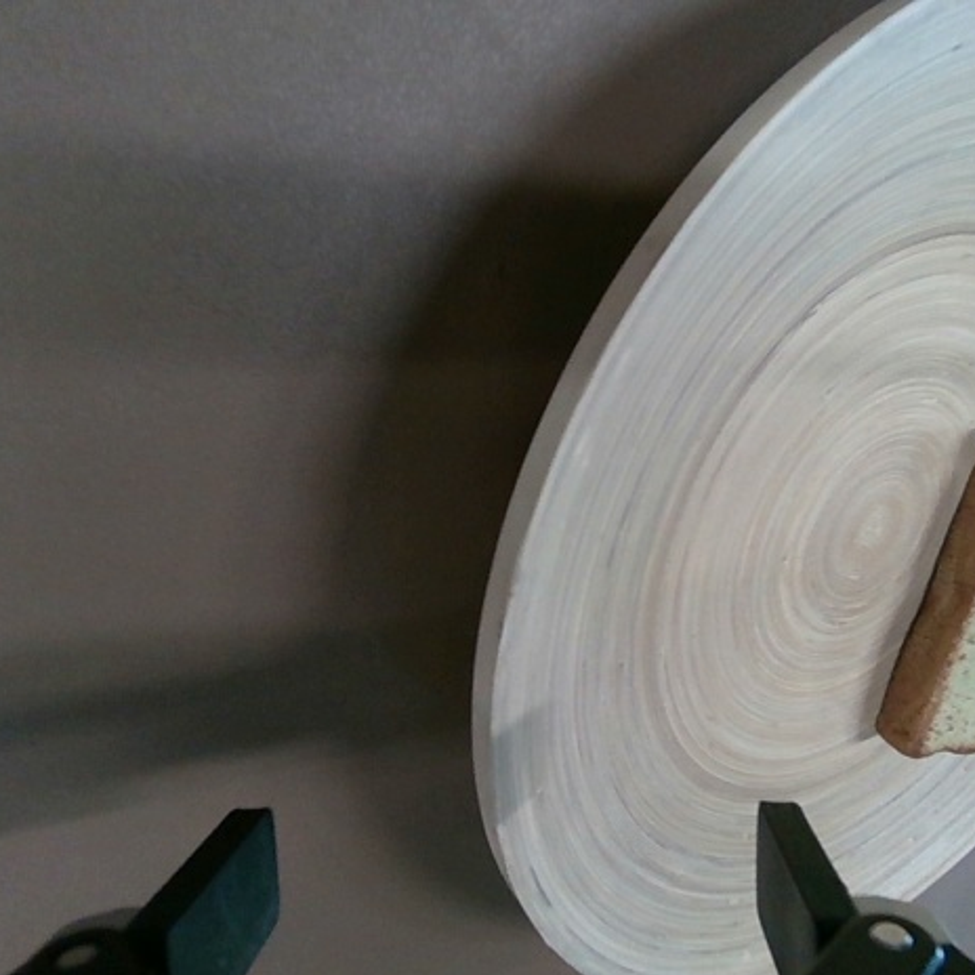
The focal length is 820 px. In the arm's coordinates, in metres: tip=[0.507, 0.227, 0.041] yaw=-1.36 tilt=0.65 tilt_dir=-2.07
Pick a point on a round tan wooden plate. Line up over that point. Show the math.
Round tan wooden plate: at (965, 225)
Where the gripper would land: (507, 802)
Gap right in the image: about 0.152 m
Gap up in the image: about 0.096 m
Image right, in the arm's axes = (cos(yaw), sin(yaw)) = (cos(-1.36), sin(-1.36)) = (0.209, -0.978)
Image up, in the arm's axes = (-sin(yaw), cos(yaw)) = (0.978, 0.209)
Move = gap right * image right + gap up * image up = 0.152 * (0.209, -0.978) + 0.096 * (0.978, 0.209) = (0.126, -0.129) m
Goal = tip + move = (0.507, 0.227) + (0.126, -0.129) = (0.633, 0.098) m
Length of the move = sqrt(0.126^2 + (-0.129)^2) = 0.180 m
Lined up before the move (within 0.02 m)? 0.180 >= 0.02, so no
